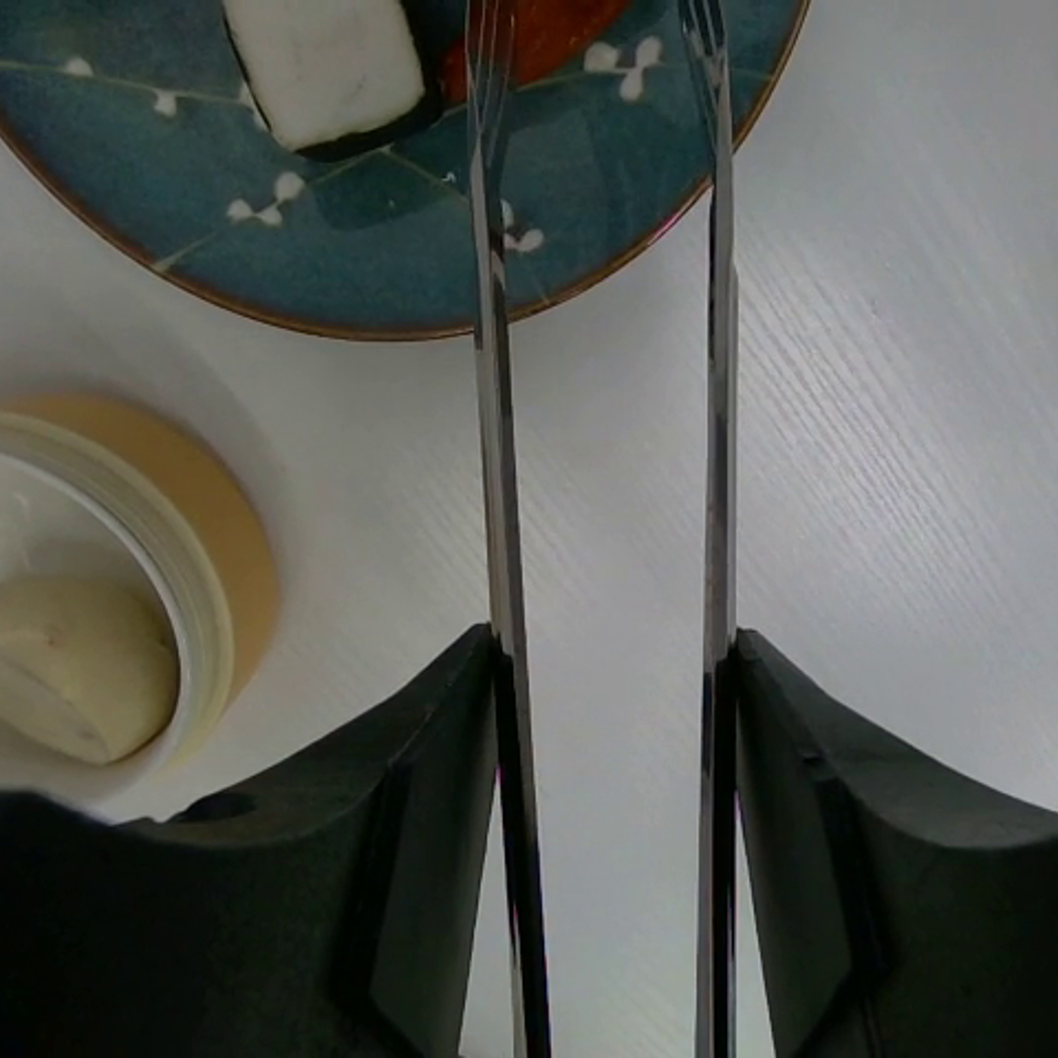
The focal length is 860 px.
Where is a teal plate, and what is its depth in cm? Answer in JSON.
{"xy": [362, 243], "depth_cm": 22.2}
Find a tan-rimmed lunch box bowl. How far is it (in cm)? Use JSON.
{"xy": [223, 552], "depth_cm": 23.9}
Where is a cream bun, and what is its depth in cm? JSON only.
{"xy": [62, 662], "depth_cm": 21.7}
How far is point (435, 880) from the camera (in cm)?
9.5
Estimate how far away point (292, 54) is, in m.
0.196
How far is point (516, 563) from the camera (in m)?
0.272
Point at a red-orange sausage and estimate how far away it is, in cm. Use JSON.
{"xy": [560, 36], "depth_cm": 20.5}
